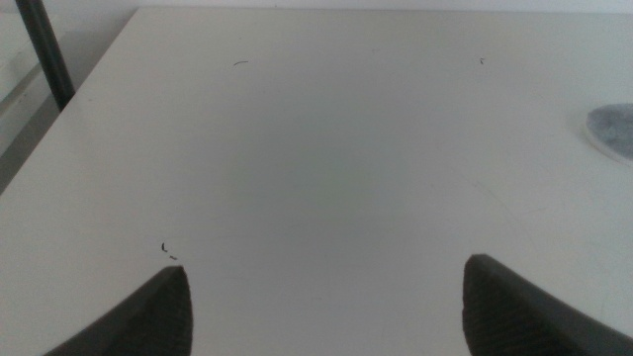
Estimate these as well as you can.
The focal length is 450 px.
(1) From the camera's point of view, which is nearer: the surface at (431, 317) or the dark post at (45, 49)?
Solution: The surface at (431, 317).
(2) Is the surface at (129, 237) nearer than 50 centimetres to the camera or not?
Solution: Yes.
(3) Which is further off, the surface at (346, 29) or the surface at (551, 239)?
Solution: The surface at (346, 29).
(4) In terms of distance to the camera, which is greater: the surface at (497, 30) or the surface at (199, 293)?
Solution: The surface at (497, 30).
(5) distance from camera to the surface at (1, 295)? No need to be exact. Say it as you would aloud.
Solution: Twenty-five centimetres.
